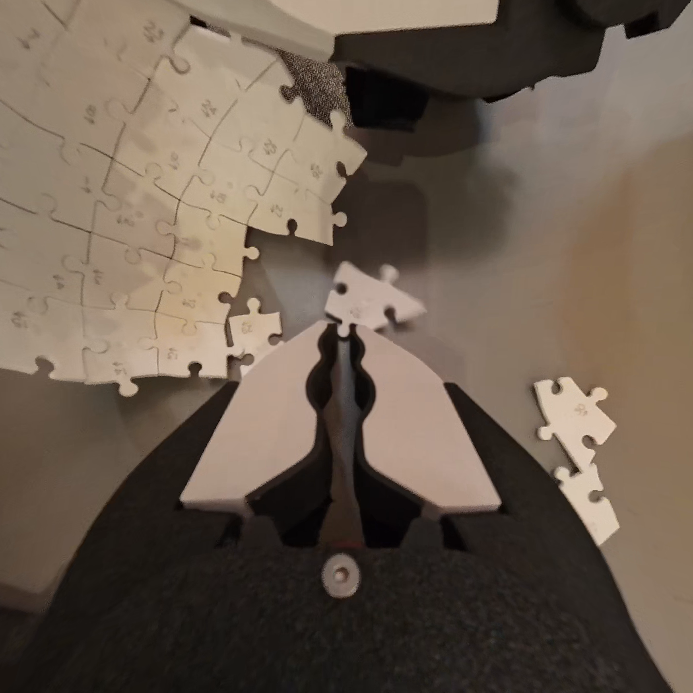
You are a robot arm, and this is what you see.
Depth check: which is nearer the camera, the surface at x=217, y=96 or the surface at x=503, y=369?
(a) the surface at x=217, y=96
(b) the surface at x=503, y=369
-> a
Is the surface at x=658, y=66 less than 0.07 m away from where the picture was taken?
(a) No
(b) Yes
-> a
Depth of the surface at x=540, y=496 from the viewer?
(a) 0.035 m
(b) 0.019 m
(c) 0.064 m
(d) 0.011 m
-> c
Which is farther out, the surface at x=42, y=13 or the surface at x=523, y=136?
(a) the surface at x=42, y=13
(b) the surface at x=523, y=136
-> b
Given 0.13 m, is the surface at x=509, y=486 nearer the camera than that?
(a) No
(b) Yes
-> b
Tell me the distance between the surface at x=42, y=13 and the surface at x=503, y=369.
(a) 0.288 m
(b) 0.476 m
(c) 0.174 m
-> c
